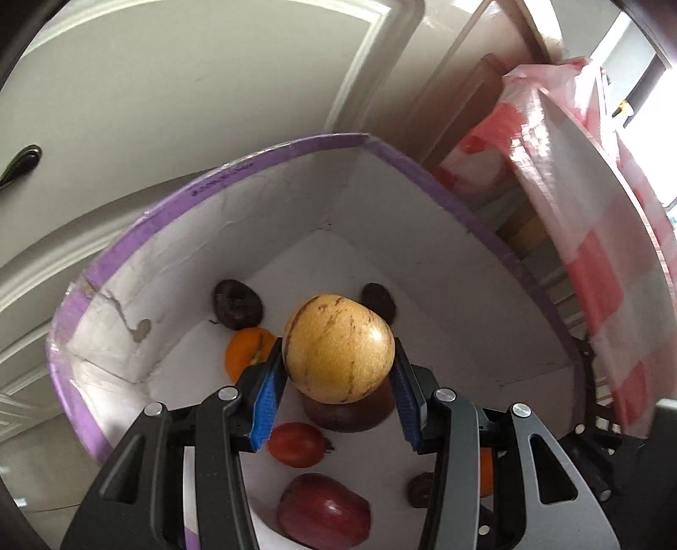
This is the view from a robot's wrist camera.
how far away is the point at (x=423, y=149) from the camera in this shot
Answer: It's about 305 millimetres away.
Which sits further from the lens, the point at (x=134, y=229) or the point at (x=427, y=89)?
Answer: The point at (x=427, y=89).
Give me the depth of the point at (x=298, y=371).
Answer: 89 millimetres from the camera.
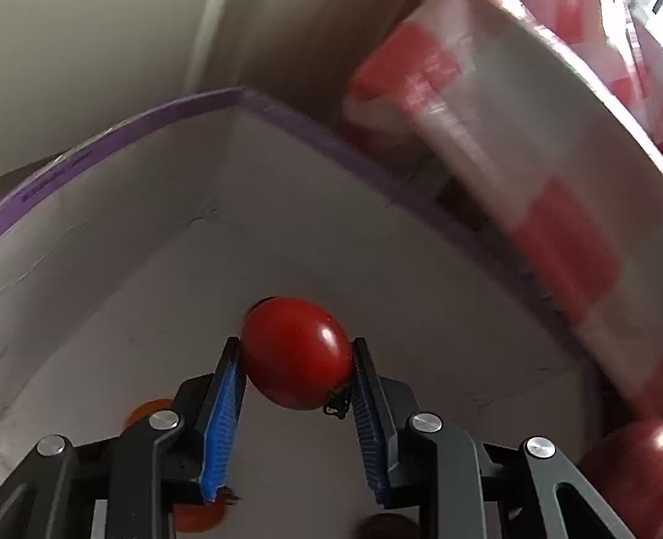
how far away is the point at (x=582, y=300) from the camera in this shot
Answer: It's about 142 millimetres away.
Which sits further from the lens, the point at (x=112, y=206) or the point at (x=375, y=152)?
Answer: The point at (x=375, y=152).
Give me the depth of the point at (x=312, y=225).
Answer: 256 millimetres from the camera.
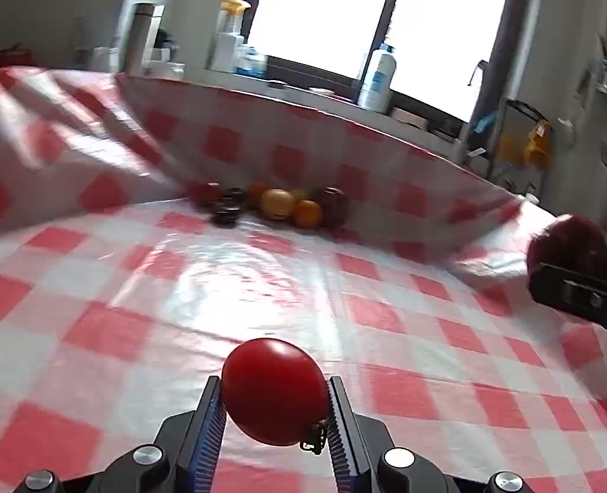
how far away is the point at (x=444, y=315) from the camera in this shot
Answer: It's about 414 millimetres away.
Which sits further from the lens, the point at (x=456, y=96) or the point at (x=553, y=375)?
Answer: The point at (x=456, y=96).
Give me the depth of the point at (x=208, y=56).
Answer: 1067 millimetres from the camera.
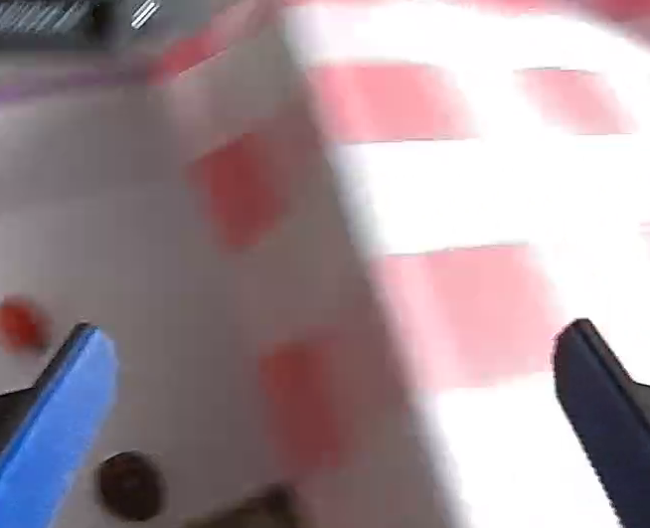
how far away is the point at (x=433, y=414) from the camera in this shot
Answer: It's about 206 millimetres away.
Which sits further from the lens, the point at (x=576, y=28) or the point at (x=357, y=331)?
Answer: The point at (x=576, y=28).
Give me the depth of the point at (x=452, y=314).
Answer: 231 millimetres from the camera.
